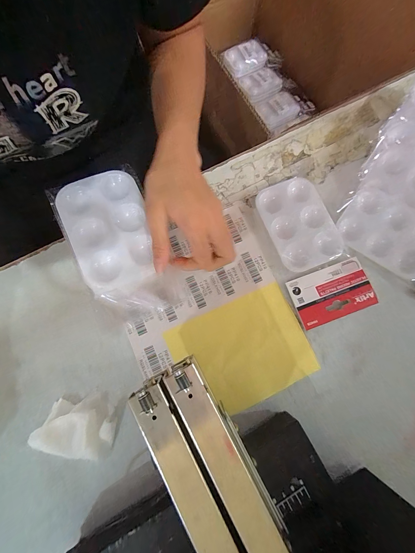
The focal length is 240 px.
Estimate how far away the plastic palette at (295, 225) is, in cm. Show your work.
Opposite edges: (279, 182), (320, 266)
Physical size ~ 12.6 cm
Size in the image = sqrt((320 - 279)**2 + (266 - 182)**2) = 93 px
Distance = focal length * physical size / size in the image = 240 * 12.6 / 93 = 32.5 cm
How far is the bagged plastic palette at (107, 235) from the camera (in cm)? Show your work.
Opposite edges: (85, 177), (148, 314)
Physical size ~ 15.9 cm
Size in the image = sqrt((148 - 85)**2 + (314 - 177)**2) = 151 px
Distance = focal length * physical size / size in the image = 240 * 15.9 / 151 = 25.3 cm
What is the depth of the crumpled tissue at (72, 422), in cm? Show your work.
Opposite edges: (28, 437), (115, 437)
Physical size ~ 9.3 cm
Size in the image = 115 - 28 = 87 px
Distance = focal length * physical size / size in the image = 240 * 9.3 / 87 = 25.7 cm
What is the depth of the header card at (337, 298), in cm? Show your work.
Opposite edges: (294, 307), (368, 279)
Physical size ~ 10.1 cm
Size in the image = sqrt((368 - 294)**2 + (307 - 279)**2) = 79 px
Distance = focal length * physical size / size in the image = 240 * 10.1 / 79 = 30.7 cm
